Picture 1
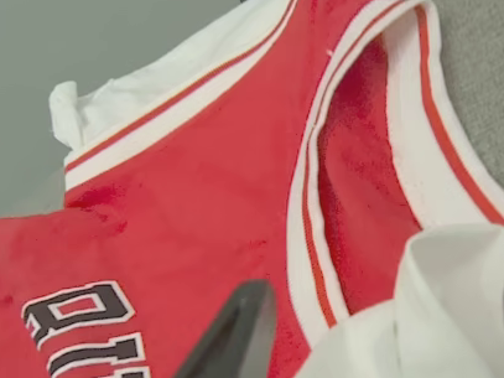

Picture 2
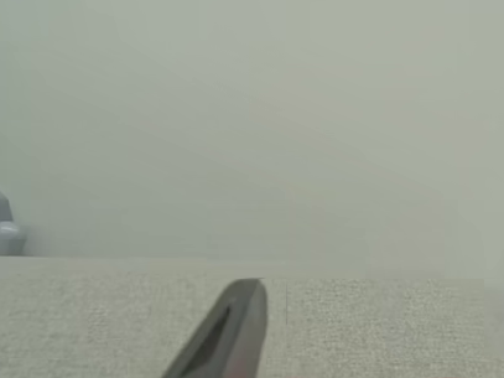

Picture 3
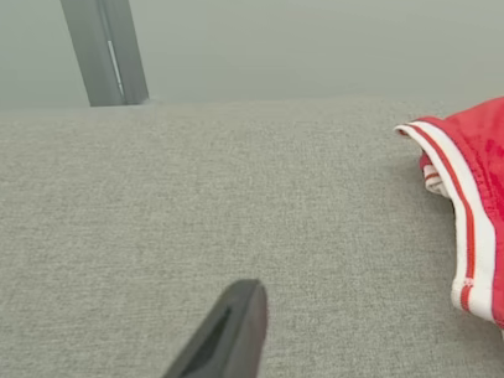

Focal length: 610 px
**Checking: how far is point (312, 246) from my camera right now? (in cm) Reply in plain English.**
30.2 centimeters.

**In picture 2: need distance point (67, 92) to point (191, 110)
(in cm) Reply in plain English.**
It's about 11.8 centimeters.

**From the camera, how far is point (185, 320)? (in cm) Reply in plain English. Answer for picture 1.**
I'd say 20.2 centimeters.

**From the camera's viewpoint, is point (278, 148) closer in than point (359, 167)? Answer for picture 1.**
no

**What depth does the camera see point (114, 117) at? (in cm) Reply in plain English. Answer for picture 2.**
About 65.8 centimeters.

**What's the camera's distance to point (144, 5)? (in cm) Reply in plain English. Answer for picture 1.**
The camera is 62.1 centimeters from point (144, 5).

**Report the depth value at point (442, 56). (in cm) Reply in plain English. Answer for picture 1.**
About 18.3 centimeters from the camera.

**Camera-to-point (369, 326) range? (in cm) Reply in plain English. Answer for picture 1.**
It's 14.0 centimeters away.

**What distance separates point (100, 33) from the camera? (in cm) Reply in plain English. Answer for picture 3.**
Roughly 75.9 centimeters.

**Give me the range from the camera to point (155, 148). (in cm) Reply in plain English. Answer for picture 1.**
25.6 centimeters.

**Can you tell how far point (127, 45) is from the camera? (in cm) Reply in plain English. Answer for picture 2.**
61.9 centimeters.

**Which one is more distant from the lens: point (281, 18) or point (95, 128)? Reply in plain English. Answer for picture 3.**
point (281, 18)

